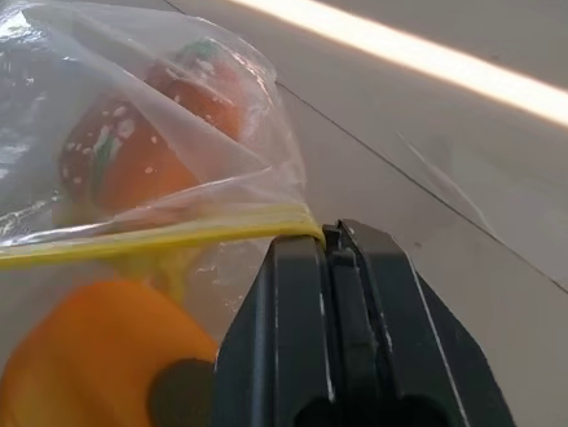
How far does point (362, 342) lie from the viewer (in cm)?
6.6

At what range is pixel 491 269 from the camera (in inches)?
7.40

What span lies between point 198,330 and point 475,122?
0.170 meters

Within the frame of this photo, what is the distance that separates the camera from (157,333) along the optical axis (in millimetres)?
113

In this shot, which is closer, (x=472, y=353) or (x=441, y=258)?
(x=472, y=353)

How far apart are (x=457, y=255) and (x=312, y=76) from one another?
10.7cm

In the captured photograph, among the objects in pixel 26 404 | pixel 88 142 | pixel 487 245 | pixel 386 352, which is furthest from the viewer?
pixel 487 245

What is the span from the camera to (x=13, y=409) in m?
0.107

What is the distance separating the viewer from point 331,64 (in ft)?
0.809

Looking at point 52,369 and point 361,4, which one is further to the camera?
point 361,4

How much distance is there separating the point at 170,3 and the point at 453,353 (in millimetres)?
256

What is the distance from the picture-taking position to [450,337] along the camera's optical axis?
6.6 cm

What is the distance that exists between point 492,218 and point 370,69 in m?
0.094

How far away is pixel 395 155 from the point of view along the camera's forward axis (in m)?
0.216

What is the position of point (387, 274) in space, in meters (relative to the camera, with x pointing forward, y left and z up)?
(0.073, -0.015, -0.009)

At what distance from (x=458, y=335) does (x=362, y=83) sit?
19.1cm

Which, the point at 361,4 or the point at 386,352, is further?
the point at 361,4

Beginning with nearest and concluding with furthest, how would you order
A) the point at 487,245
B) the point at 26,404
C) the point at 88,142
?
the point at 26,404
the point at 88,142
the point at 487,245

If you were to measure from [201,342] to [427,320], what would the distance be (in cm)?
6.3

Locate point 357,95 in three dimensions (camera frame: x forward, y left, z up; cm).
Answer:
(23.5, -3.4, 5.5)

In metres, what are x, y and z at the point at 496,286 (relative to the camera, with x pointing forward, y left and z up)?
(0.184, -0.076, -0.026)

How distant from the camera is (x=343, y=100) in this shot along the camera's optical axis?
0.763 ft

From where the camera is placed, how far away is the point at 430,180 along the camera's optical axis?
21.0cm
